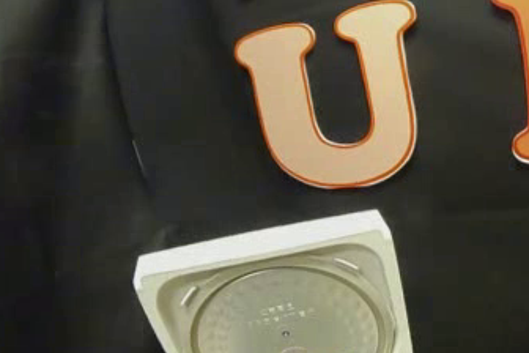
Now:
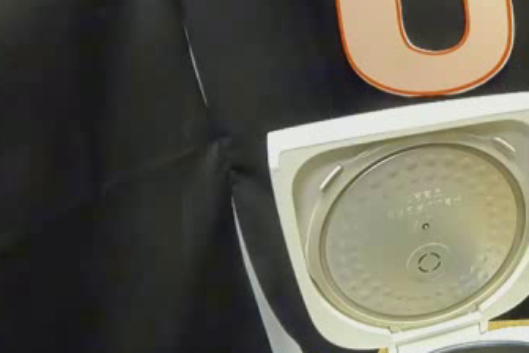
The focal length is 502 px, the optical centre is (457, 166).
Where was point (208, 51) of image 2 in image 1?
[150, 141]
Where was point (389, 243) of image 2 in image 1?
[257, 350]
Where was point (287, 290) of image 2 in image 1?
out of view
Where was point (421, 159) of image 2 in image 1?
[268, 281]
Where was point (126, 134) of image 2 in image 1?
[75, 226]
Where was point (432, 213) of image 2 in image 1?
[288, 323]
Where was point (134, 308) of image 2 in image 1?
out of view
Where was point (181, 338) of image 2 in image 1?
out of view
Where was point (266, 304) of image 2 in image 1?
out of view
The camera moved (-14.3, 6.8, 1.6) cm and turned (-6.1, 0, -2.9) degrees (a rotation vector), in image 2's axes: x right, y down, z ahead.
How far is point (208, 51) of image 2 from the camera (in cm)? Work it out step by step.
In image 1: (150, 141)
Lens distortion: too large to triangulate
Depth by eye ≈ 85.8 cm
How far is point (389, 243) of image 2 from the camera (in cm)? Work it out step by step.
In image 1: (257, 350)
Lens distortion: too large to triangulate
Depth by eye ≈ 43.1 cm
